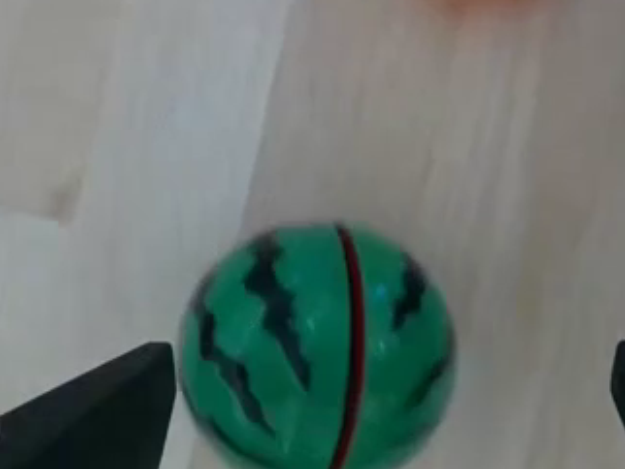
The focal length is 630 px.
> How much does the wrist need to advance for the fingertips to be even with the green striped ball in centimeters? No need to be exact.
1 cm
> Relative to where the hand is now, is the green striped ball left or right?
Left
